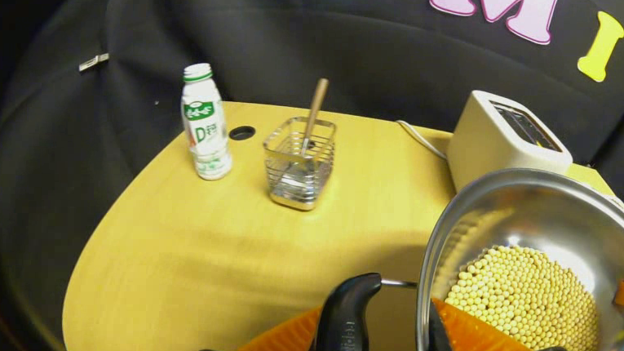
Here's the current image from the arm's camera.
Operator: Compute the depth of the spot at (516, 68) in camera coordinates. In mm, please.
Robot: about 491 mm
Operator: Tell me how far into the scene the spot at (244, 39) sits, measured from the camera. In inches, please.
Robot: about 22.4 in
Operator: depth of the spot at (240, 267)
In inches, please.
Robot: about 11.6 in
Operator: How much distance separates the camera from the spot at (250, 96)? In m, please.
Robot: about 0.678 m
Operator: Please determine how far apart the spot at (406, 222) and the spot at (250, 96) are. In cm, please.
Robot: about 54.5 cm
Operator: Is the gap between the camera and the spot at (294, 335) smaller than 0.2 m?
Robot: yes
